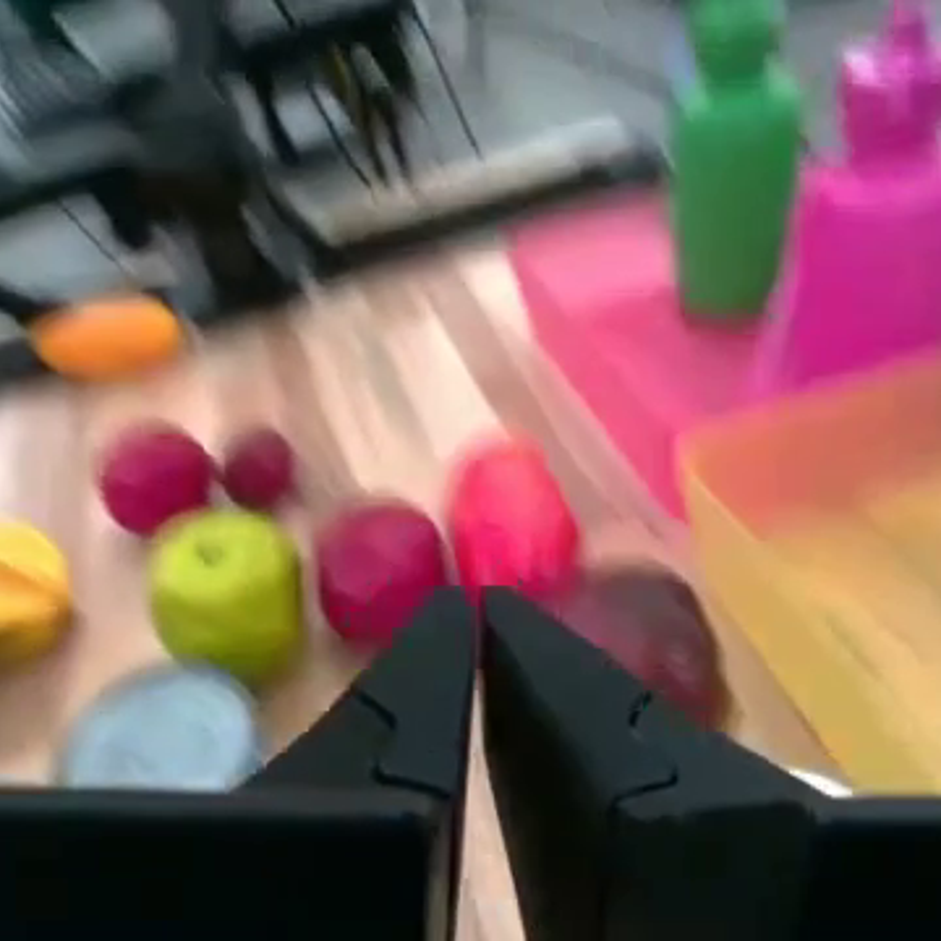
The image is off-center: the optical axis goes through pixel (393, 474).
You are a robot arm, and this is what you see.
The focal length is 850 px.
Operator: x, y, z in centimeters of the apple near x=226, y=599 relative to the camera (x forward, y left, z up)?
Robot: [37.0, 7.4, -5.5]
